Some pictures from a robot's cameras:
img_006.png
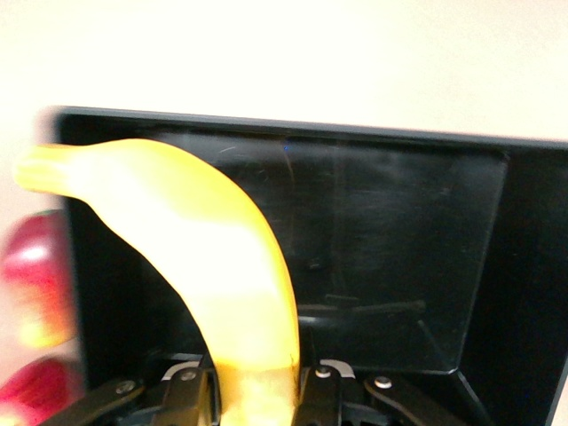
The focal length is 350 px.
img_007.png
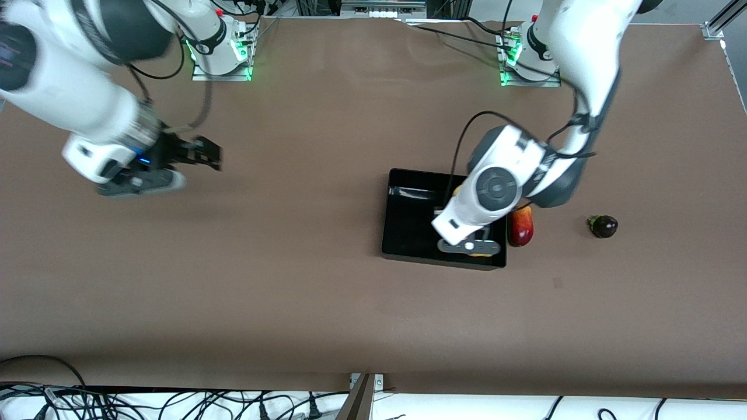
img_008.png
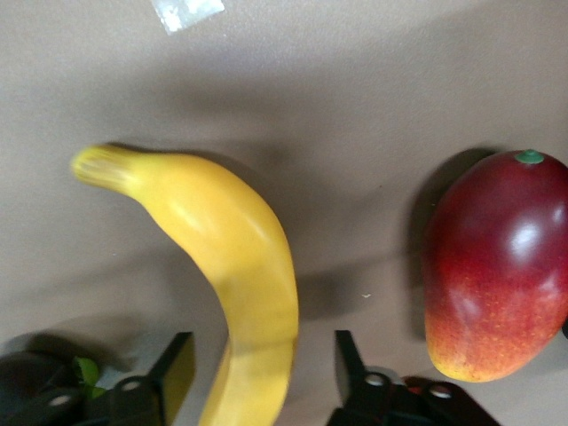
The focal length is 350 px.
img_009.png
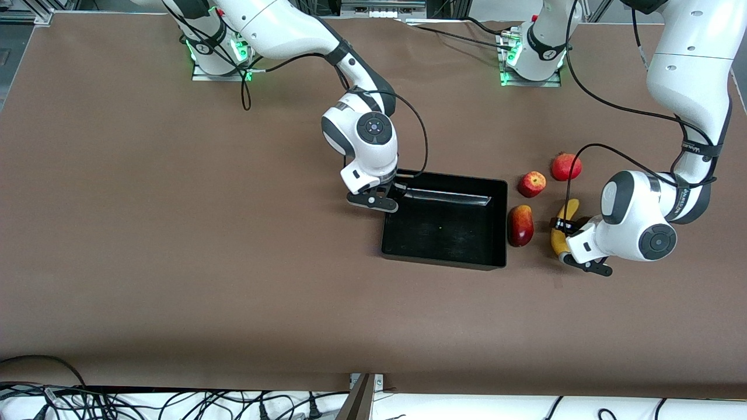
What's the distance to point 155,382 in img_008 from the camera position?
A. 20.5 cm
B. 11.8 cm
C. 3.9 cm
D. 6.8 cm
B. 11.8 cm
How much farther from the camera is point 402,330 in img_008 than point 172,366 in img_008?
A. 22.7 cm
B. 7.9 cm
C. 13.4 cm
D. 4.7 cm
B. 7.9 cm
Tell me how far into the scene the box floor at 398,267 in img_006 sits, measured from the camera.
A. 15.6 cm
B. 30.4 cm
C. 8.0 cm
B. 30.4 cm
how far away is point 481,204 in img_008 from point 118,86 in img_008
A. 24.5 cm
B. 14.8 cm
B. 14.8 cm
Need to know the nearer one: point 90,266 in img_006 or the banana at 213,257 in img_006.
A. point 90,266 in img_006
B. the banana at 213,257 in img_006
B. the banana at 213,257 in img_006
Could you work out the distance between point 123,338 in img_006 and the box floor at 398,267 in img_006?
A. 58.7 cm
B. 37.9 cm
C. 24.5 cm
C. 24.5 cm
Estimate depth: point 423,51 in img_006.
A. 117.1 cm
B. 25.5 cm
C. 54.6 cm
B. 25.5 cm
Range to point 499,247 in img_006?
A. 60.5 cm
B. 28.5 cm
B. 28.5 cm
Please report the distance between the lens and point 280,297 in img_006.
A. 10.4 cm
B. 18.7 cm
A. 10.4 cm
